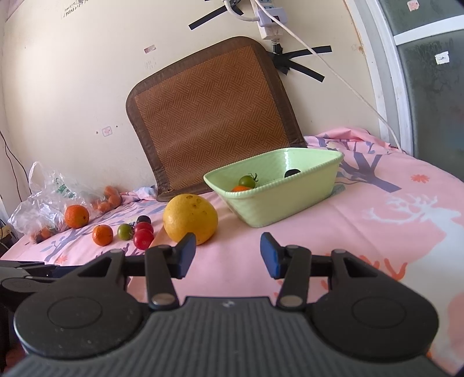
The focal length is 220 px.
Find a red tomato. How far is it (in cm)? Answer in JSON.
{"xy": [144, 237], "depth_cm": 26.9}
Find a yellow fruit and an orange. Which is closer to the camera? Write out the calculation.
Yellow fruit: pixel (187, 214), depth ~ 23.4 cm
Orange: pixel (76, 215), depth ~ 44.4 cm
Depths: 23.4 < 44.4
Closer to the camera: yellow fruit
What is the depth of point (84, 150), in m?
0.573
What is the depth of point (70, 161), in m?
0.590
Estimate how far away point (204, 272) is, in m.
0.201
